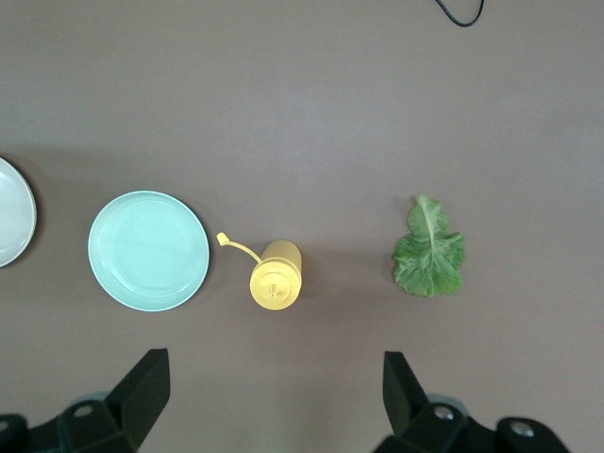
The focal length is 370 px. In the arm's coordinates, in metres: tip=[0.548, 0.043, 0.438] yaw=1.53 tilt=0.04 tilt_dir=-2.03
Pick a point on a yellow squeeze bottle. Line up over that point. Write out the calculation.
Yellow squeeze bottle: at (276, 282)
Going straight down, the gripper lands at: (304, 237)
Gap right in the image ≈ -0.031 m
Gap up in the image ≈ -0.034 m
Image right, in the arm's axes = (cos(yaw), sin(yaw)) = (cos(1.53), sin(1.53)) = (0.041, 0.999)
Image up, in the arm's axes = (-sin(yaw), cos(yaw)) = (-0.999, 0.041)
Move = gap right · image right + gap up · image up = -0.031 · (0.041, 0.999) + (-0.034) · (-0.999, 0.041) = (0.033, -0.032) m
Goal = tip + move = (0.548, 0.043) + (0.033, -0.032) = (0.581, 0.011) m
Distance to move = √(0.033² + (-0.032)²) = 0.046 m
Lined up before the move (within 0.02 m)? 0.046 ≥ 0.02, so no
